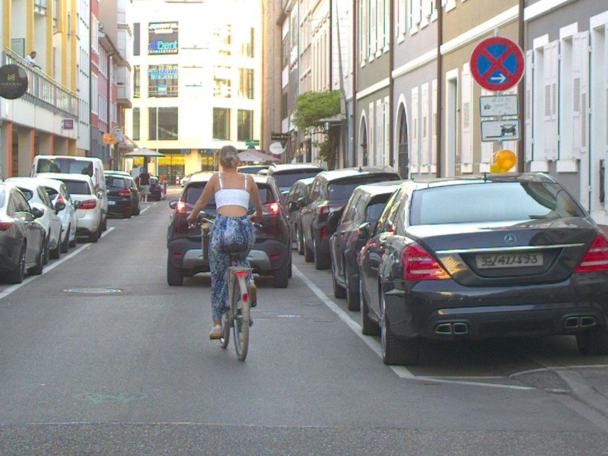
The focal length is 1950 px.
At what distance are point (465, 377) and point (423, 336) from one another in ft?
1.57

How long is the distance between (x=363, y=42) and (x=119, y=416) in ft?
197

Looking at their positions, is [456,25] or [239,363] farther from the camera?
[456,25]

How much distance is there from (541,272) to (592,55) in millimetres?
13664

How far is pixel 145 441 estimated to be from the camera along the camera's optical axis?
11.1 metres

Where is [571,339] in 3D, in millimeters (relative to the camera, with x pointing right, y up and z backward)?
(2135, -882, -15687)

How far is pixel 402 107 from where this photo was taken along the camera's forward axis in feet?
186

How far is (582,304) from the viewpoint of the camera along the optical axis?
14.7 metres

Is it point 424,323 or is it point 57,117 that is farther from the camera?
point 57,117

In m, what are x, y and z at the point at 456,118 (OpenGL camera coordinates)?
(3.39, 2.42, -43.56)

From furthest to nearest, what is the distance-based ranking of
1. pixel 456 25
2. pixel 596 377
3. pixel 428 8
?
pixel 428 8 → pixel 456 25 → pixel 596 377

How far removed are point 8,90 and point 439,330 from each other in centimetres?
4324

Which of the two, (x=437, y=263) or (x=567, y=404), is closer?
(x=567, y=404)

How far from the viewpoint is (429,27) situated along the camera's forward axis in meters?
49.6

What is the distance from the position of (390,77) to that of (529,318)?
4604cm

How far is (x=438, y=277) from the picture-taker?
14.9 m

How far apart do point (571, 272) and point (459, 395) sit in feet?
4.92

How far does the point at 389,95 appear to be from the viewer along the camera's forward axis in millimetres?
60659

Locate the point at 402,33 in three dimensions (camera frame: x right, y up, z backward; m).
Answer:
(2.86, 5.61, -56.77)

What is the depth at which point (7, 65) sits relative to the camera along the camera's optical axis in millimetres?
56789

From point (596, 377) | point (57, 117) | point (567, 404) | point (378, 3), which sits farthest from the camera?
point (57, 117)

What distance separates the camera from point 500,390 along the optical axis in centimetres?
1432

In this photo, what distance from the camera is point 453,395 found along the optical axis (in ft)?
45.7
